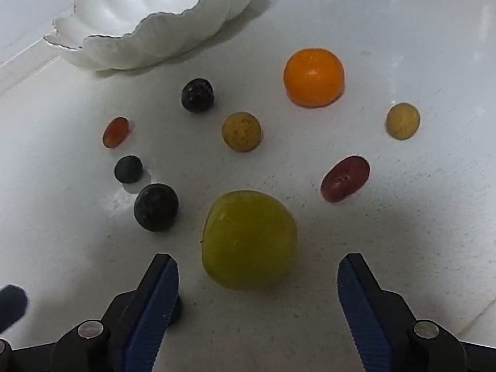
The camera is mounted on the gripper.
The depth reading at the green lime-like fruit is 5.8 inches.
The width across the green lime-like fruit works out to 1.6 inches.
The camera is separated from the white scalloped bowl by 10.9 inches.
